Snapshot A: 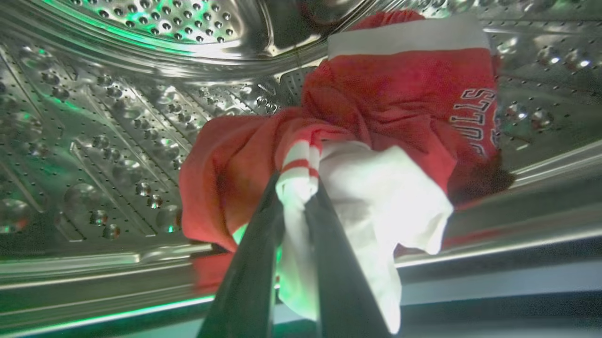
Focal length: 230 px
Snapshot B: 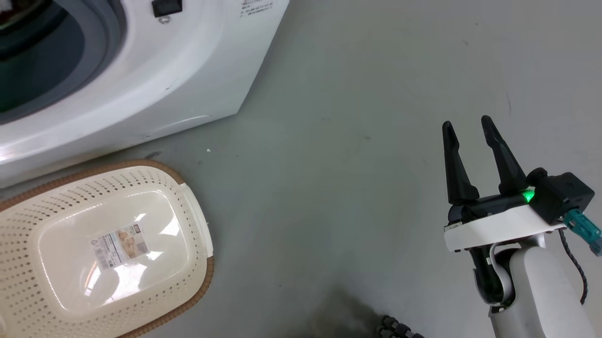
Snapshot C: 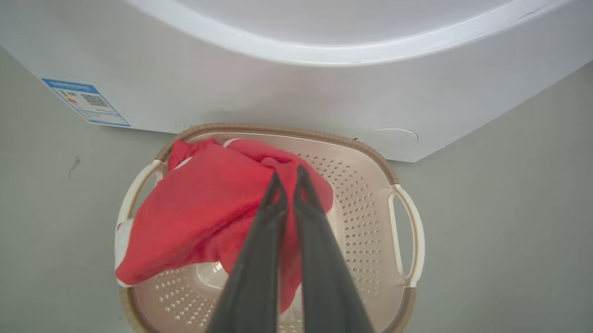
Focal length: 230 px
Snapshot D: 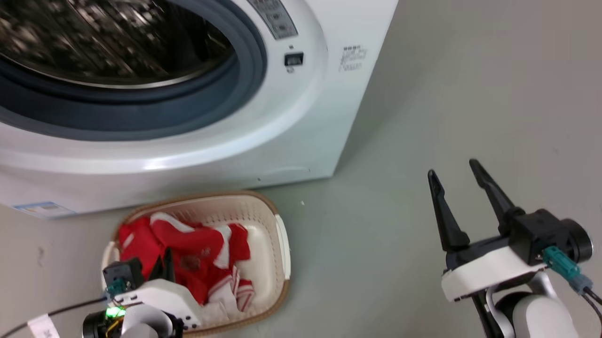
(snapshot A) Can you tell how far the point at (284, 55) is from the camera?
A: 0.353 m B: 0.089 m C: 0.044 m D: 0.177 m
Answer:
A
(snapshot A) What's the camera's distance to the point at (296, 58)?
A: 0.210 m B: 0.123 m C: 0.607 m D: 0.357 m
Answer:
D
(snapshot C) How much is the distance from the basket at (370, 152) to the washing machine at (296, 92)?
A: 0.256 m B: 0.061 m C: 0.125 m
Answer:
C
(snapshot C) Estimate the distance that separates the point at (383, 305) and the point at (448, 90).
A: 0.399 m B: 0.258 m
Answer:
B
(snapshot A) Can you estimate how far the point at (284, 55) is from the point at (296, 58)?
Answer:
0.019 m
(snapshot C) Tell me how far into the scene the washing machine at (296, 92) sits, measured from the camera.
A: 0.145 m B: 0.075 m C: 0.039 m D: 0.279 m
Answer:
D
